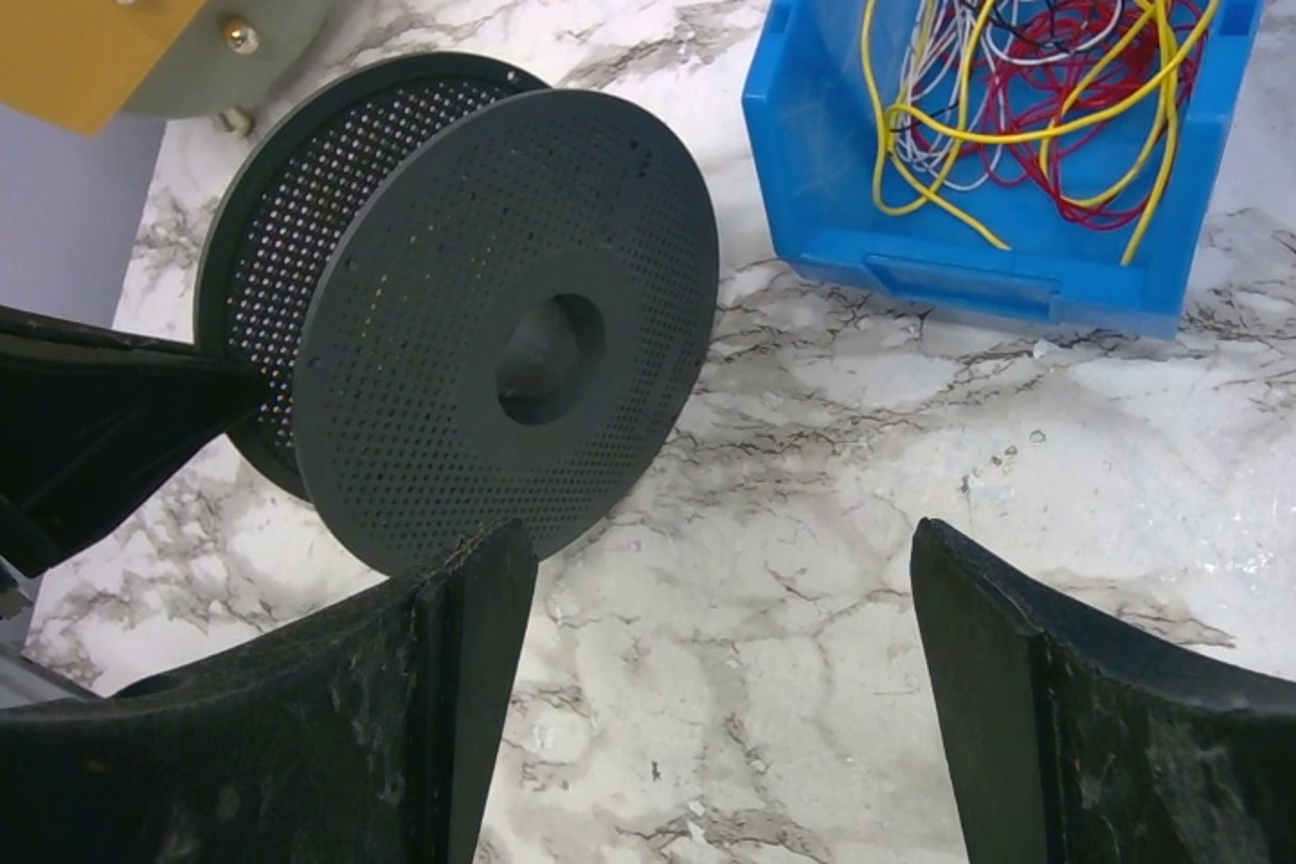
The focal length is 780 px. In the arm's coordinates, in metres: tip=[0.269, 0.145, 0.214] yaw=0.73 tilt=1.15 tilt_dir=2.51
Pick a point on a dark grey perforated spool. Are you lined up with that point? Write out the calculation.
Dark grey perforated spool: at (537, 225)
Where the gripper would land if lowered straight down: (941, 581)
Error right in the picture ≈ -0.096 m
Error up in the picture ≈ 0.114 m
Picture right, in the arm's axes = (cos(yaw), sin(yaw)) = (cos(0.73), sin(0.73)) = (0.745, 0.667)
Picture up, in the arm's axes = (-sin(yaw), cos(yaw)) = (-0.667, 0.745)
Move = error right × picture right + error up × picture up = -0.096 × (0.745, 0.667) + 0.114 × (-0.667, 0.745) = (-0.148, 0.021) m
Target = tip + move = (0.269, 0.145) + (-0.148, 0.021) = (0.121, 0.166) m
Distance to move = √((-0.148)² + 0.021²) = 0.149 m
Lined up (within 0.02 m)? 0.149 ≥ 0.02, so no
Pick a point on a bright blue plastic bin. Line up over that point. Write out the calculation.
Bright blue plastic bin: at (913, 256)
Where the gripper would land if lowered straight down: (941, 581)
Error right in the picture ≈ 0.010 m, after correcting for the viewing angle (in raw pixels, the point is left of the landing spot)
Error up in the picture ≈ 0.119 m
Picture right, in the arm's axes = (cos(yaw), sin(yaw)) = (cos(0.73), sin(0.73)) = (0.745, 0.667)
Picture up, in the arm's axes = (-sin(yaw), cos(yaw)) = (-0.667, 0.745)
Move = error right × picture right + error up × picture up = 0.010 × (0.745, 0.667) + 0.119 × (-0.667, 0.745) = (-0.072, 0.095) m
Target = tip + move = (0.269, 0.145) + (-0.072, 0.095) = (0.197, 0.240) m
Distance to move = √((-0.072)² + 0.095²) = 0.119 m
Already lined up (within 0.02 m)? 0.119 ≥ 0.02, so no
